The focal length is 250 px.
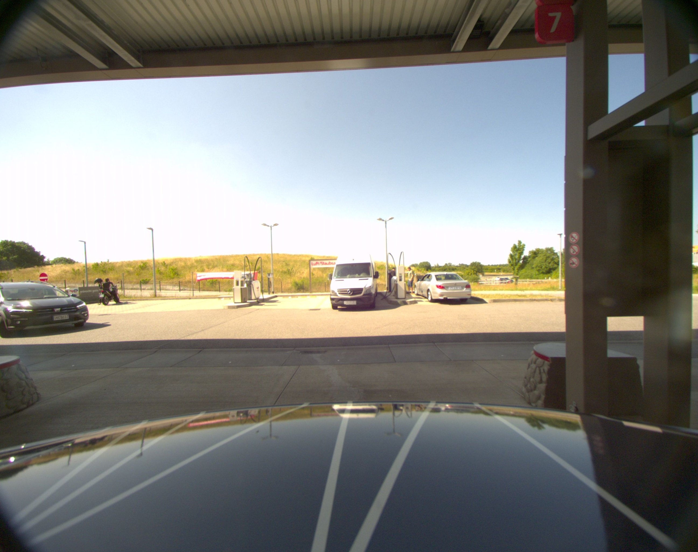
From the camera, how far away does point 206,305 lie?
14.1 metres

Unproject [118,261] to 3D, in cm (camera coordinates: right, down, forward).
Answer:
(-4649, -349, 4910)

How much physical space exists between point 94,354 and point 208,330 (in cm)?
261

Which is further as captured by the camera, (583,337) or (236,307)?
(236,307)

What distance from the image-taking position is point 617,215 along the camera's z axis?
7.10ft

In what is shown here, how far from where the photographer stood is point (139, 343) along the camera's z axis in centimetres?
649

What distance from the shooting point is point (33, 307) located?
7463 millimetres

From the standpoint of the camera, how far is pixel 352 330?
290 inches

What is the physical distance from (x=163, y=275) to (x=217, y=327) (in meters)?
42.8

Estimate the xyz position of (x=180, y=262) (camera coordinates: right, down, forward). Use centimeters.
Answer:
(-3140, -290, 4526)

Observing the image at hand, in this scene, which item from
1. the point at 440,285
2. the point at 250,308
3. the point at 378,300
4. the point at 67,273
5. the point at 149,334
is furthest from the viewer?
the point at 67,273

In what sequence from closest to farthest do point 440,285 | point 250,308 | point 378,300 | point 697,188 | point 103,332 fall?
point 697,188
point 103,332
point 440,285
point 250,308
point 378,300

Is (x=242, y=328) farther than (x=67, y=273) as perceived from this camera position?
No

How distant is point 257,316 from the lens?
413 inches

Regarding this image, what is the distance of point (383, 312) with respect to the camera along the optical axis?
34.2ft

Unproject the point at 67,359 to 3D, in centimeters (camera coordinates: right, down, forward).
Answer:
(-620, 178, 538)

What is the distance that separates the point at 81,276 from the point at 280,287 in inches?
1438

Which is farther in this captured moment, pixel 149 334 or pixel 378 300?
pixel 378 300

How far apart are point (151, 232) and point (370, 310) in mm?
17360

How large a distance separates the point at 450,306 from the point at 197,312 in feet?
39.8

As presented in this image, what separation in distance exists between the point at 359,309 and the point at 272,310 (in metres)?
4.21

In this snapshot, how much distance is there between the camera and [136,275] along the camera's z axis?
4168 centimetres

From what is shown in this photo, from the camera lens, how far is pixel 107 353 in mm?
5719
